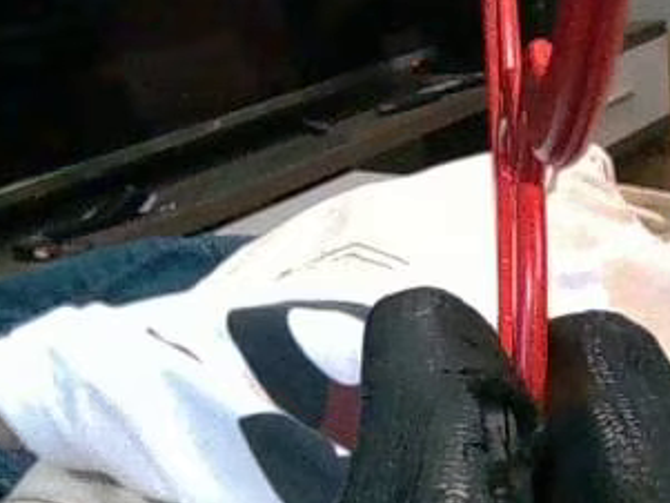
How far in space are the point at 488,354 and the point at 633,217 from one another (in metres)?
0.453

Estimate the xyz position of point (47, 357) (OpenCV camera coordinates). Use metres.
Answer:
(-0.097, 0.036, 0.322)

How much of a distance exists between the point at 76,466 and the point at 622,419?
0.841 feet

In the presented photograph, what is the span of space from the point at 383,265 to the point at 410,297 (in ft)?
0.922

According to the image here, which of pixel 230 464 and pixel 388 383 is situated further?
pixel 230 464

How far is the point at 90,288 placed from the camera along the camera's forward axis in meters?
0.592

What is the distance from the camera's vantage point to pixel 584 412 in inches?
2.81

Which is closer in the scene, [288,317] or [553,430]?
[553,430]

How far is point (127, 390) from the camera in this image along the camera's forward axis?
30.2cm

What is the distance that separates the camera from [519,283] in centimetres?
9.7

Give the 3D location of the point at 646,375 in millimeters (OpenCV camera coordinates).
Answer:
(26, 11, 75)

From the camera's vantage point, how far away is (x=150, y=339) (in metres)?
0.328

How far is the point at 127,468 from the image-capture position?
0.940 feet

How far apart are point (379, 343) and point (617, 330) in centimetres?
2.2

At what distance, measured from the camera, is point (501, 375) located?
0.076 meters

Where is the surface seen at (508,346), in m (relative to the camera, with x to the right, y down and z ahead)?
(0.018, 0.010, 0.095)

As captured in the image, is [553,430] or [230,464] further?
[230,464]

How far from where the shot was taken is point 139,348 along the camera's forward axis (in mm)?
321

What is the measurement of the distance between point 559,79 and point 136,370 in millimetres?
257

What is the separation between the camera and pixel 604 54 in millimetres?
70
